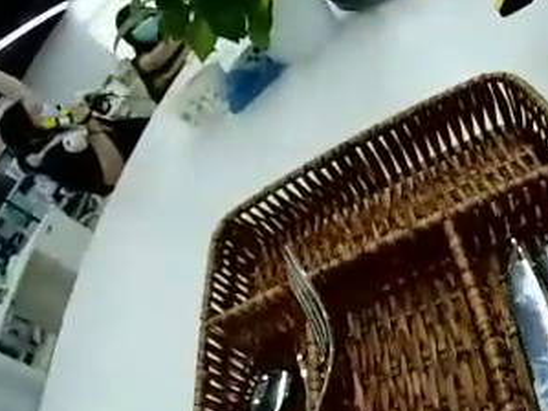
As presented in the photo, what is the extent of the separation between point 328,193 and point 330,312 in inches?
3.91

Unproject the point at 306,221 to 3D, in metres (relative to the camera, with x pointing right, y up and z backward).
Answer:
(0.026, -0.012, -0.303)

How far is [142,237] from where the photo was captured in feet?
1.945

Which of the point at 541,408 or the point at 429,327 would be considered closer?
the point at 541,408

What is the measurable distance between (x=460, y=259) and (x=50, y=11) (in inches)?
210.98

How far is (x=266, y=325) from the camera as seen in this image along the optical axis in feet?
0.770

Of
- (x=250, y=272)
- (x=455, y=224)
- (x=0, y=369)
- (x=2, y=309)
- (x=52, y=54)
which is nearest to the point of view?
(x=455, y=224)

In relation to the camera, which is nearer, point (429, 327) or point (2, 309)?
point (429, 327)

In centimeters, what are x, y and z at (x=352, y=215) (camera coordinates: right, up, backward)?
(5.8, -0.7, -28.2)

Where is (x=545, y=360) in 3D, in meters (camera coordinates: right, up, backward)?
(0.123, -0.063, -0.133)

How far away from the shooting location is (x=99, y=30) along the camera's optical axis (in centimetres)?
412.9

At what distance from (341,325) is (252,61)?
1.801ft

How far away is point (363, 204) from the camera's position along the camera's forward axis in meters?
0.282

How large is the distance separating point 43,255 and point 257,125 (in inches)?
92.83

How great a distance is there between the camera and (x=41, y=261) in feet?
7.534

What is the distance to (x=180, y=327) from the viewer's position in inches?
14.24

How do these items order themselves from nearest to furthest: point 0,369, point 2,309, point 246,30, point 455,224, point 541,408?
point 541,408, point 455,224, point 246,30, point 0,369, point 2,309

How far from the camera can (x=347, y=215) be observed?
11.23 inches

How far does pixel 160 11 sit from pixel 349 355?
528 mm

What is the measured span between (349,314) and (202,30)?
443 millimetres

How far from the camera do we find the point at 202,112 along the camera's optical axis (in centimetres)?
69.0

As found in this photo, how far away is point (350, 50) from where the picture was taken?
1.670 feet

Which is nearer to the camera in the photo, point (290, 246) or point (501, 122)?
point (501, 122)
